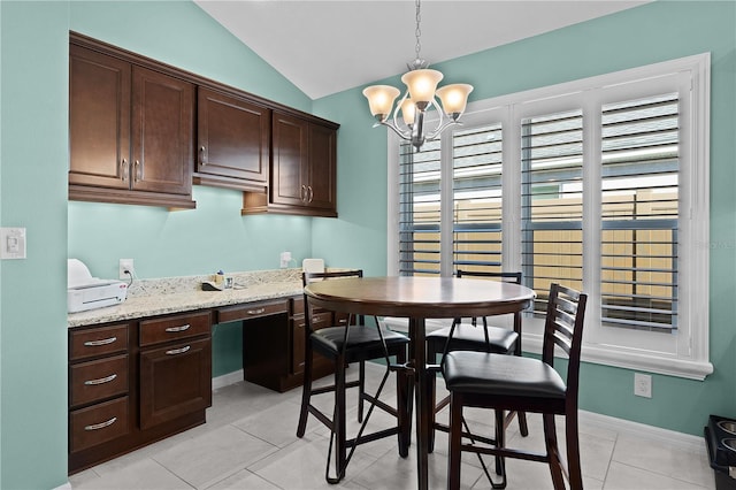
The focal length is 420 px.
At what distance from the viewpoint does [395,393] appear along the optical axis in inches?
128

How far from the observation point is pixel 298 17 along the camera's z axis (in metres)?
3.23

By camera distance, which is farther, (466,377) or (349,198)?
(349,198)

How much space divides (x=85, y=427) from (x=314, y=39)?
122 inches

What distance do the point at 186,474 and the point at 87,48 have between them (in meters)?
2.38

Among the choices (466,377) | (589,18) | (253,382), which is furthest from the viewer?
(253,382)

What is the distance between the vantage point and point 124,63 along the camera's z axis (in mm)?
2518

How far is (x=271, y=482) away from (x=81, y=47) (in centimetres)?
255

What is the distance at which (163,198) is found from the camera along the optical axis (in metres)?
2.73

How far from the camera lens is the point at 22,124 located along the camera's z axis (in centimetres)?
179

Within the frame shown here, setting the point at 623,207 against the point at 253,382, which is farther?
the point at 253,382

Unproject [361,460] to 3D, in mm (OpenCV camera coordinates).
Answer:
(-35, 1178, 2277)

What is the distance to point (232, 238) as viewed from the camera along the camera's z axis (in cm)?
356

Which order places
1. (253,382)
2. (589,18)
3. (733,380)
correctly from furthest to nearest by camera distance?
(253,382) > (589,18) > (733,380)

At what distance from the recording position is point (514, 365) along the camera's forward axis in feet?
5.97

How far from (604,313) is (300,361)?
2220 mm

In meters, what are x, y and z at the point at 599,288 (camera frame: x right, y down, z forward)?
(1.54, 0.29, 2.77)

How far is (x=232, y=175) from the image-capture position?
3164 millimetres

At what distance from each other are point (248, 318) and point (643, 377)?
259 centimetres

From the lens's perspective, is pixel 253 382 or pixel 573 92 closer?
pixel 573 92

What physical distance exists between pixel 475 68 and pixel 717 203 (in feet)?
6.12

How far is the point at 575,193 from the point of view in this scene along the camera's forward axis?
2.86 metres

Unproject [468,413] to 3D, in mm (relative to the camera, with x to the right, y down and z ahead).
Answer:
(704, 1178, 2914)
